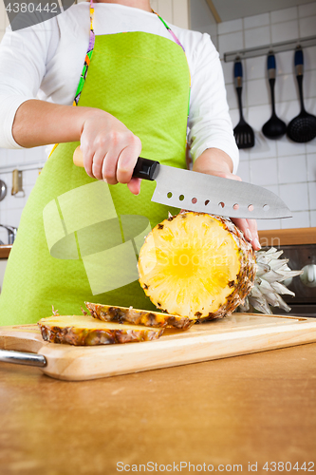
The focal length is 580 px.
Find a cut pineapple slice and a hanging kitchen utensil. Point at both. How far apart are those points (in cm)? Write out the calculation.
Cut pineapple slice: pixel (92, 331), depth ~ 56.0 cm
Hanging kitchen utensil: pixel (242, 125), depth ~ 199.4 cm
Gap in the image plane ~ 59.4 cm
Depth gap = 199.4 - 56.0 = 143.4 cm
Total distance = sqrt(gap in the image plane**2 + depth gap**2) = sqrt(59.4**2 + 143.4**2) = 155.2 cm
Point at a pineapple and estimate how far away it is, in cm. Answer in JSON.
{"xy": [209, 269], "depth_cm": 70.9}
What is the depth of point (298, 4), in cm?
196.9
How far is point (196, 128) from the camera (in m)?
0.928
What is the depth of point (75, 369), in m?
0.517
